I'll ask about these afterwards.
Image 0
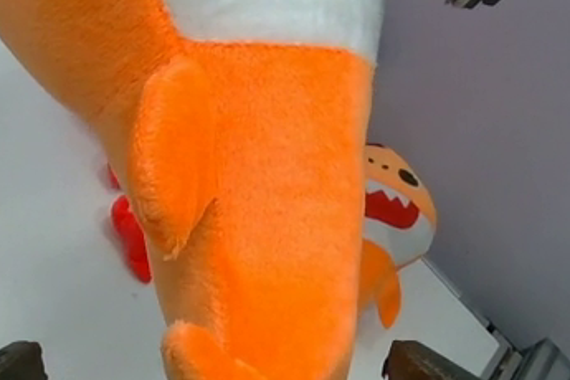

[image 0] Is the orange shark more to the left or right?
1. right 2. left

1. right

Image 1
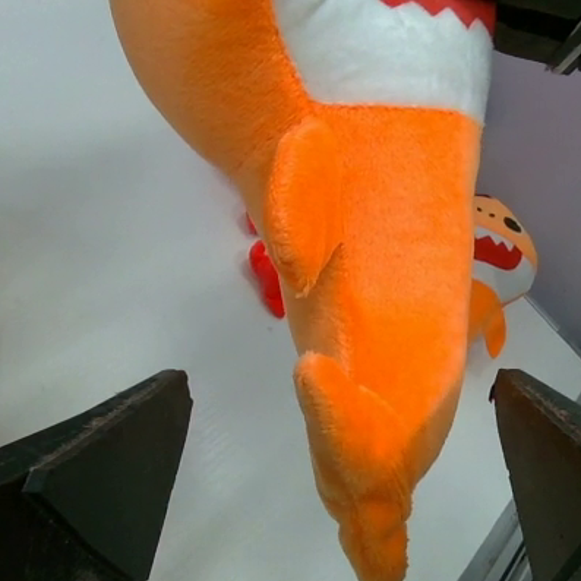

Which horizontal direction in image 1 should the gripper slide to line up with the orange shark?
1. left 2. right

2. right

